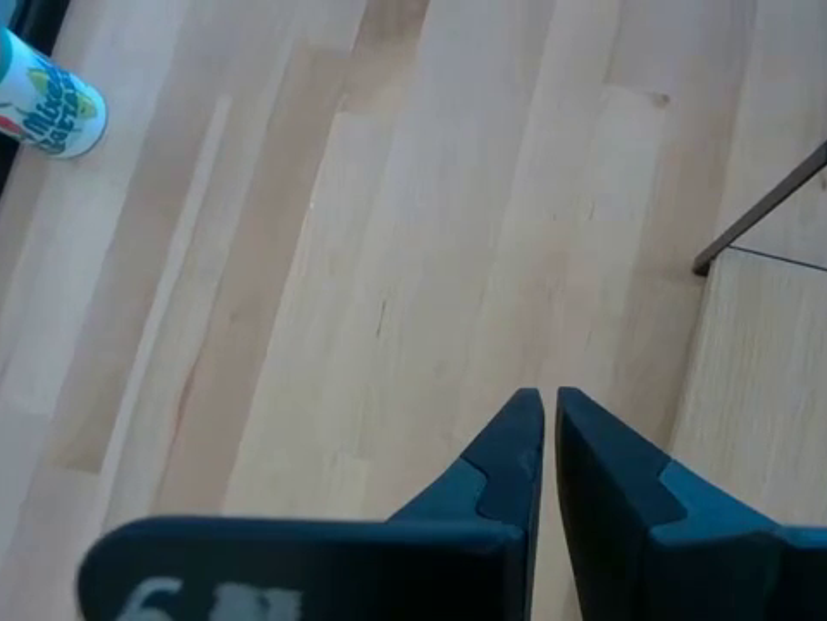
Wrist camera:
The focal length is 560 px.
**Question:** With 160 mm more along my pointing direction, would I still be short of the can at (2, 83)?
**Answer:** Yes.

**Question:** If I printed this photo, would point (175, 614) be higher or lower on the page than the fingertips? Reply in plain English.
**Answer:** Point (175, 614) is lower in the photo.

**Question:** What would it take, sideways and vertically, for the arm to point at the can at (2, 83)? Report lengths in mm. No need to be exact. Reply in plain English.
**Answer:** For the TCP to aim directly at the can at (2, 83), the required in-plane correction is 322 mm left and 74 mm up.

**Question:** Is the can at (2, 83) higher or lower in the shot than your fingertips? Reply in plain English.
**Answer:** In the shot, the can at (2, 83) appears higher than the fingertips.

